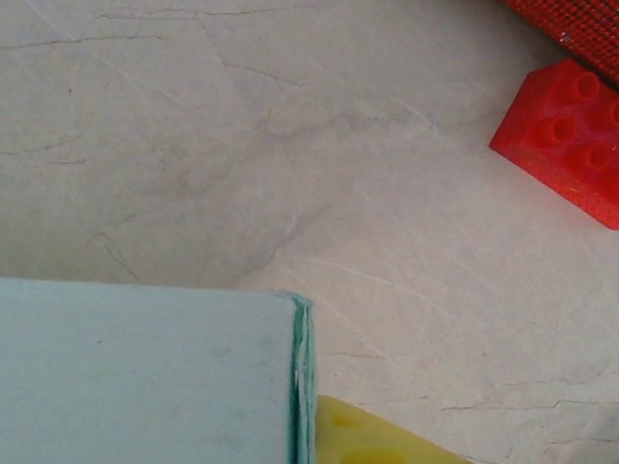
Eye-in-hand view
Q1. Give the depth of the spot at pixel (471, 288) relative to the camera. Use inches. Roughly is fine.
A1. 7 in

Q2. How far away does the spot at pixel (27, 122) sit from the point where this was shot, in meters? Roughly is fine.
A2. 0.14 m

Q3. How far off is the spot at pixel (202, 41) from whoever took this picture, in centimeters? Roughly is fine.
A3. 15 cm

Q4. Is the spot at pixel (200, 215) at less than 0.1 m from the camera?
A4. nope

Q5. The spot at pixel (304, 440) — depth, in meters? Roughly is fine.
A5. 0.07 m

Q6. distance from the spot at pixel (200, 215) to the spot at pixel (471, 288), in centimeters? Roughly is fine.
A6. 10 cm

